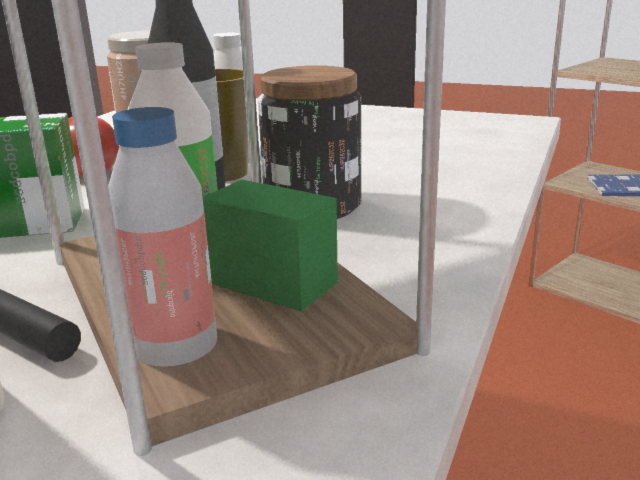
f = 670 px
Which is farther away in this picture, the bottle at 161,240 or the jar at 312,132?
The jar.
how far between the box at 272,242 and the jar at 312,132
170 millimetres.
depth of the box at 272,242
405 millimetres.
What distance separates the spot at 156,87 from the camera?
431 millimetres.
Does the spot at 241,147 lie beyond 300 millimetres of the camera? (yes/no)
Yes.
